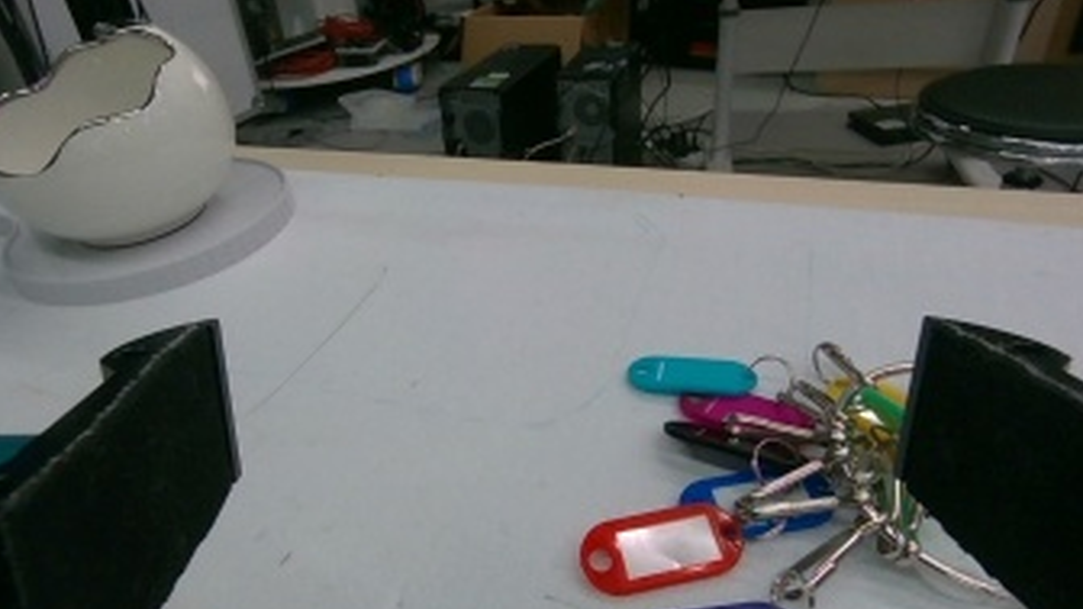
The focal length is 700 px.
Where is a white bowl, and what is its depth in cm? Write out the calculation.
Pixel: (104, 143)
Edge pixels: (16, 214), (212, 77)
Apparent size = √((212 - 16)² + (214 - 77)²) = 239 px
Actual size ≈ 12.4 cm
Depth = focal length × actual size / apparent size = 700 × 12.4 / 239 = 36.3 cm
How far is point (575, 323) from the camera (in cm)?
30.7
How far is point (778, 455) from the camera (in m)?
0.22
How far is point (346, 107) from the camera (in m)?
2.70
